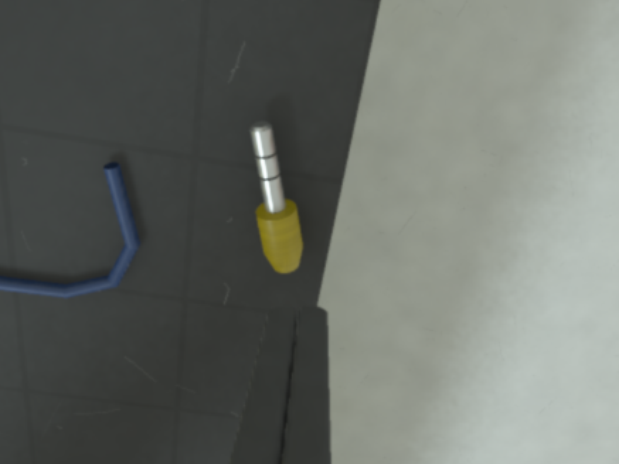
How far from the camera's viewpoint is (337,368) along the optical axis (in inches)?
46.39

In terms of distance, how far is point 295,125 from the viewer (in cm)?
20.3

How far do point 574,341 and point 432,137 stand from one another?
466 millimetres

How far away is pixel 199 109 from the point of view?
202mm

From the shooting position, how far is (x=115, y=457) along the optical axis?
301 mm

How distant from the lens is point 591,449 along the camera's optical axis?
1.268 metres

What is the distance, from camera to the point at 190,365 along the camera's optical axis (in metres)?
0.266

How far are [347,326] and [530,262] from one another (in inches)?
12.38

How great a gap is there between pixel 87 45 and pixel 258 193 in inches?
2.62

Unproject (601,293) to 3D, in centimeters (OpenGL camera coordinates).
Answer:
(46.7, -9.9, -104.9)

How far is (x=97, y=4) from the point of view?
0.186m

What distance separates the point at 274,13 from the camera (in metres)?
0.184

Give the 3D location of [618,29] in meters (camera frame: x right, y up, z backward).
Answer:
(0.388, 0.255, -0.803)
